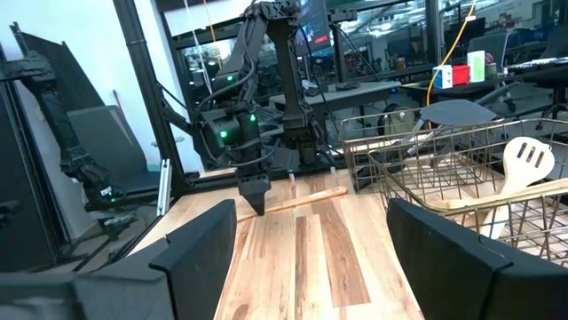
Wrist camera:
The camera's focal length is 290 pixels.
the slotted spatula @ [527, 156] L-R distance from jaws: 33 cm right.
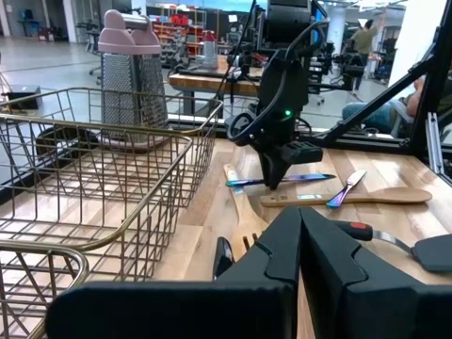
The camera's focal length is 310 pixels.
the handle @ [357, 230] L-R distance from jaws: 10 cm right.
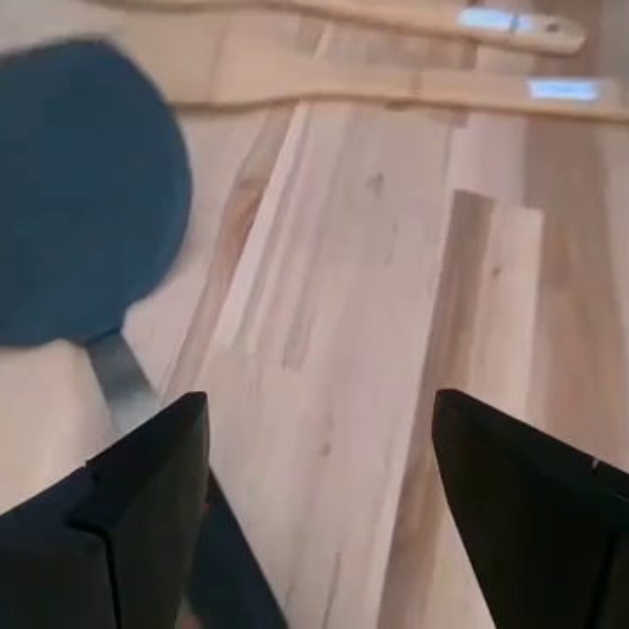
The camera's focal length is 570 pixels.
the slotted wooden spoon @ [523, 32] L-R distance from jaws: 13 cm right.
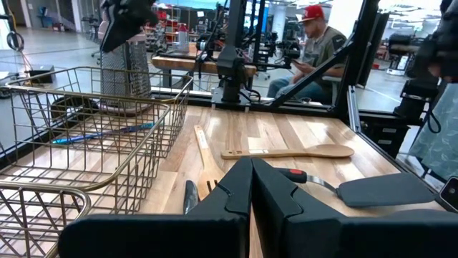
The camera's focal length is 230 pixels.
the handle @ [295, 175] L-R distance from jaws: 10 cm right.
